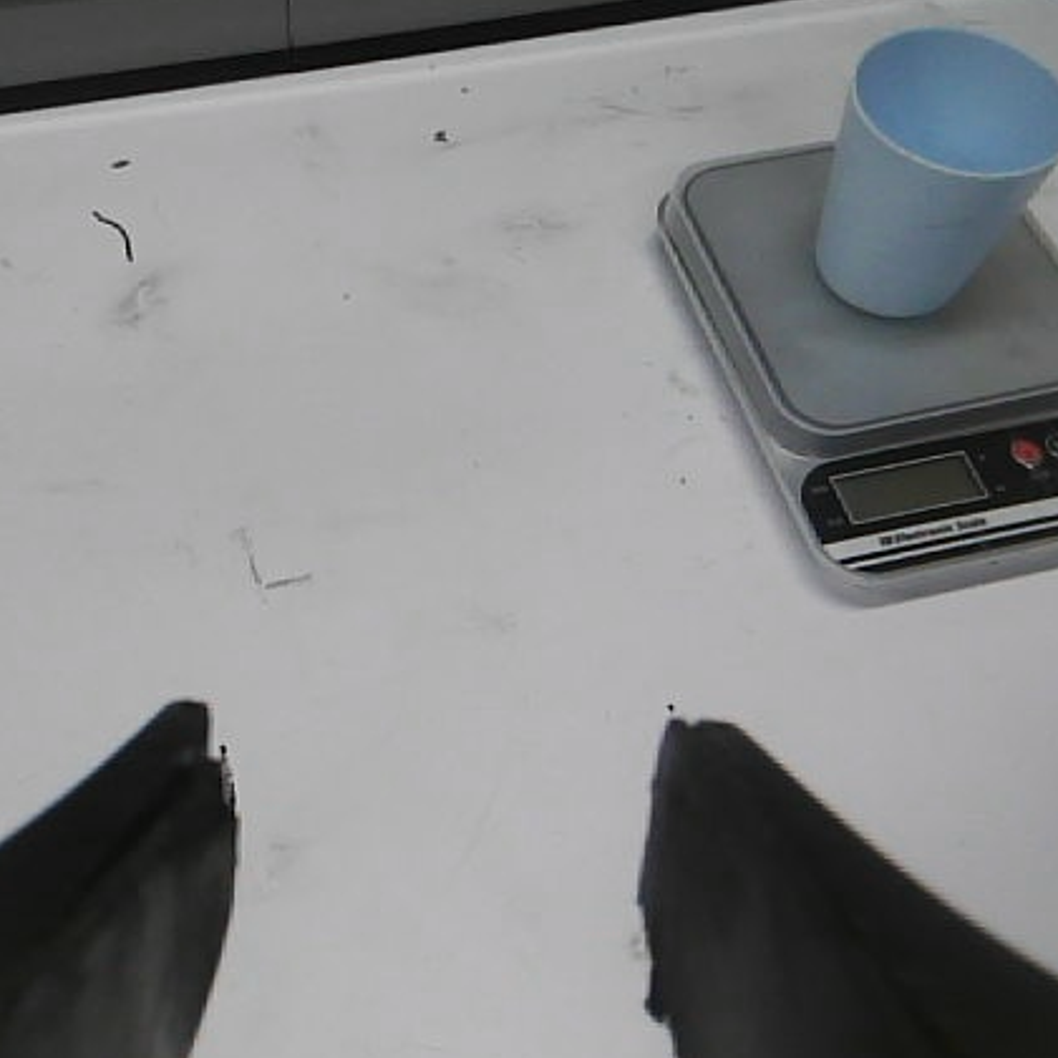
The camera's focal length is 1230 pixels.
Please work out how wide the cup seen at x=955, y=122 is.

6.5 cm

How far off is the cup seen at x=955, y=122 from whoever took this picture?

45.3 cm

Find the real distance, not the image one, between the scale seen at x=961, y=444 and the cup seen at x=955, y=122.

11.7 cm

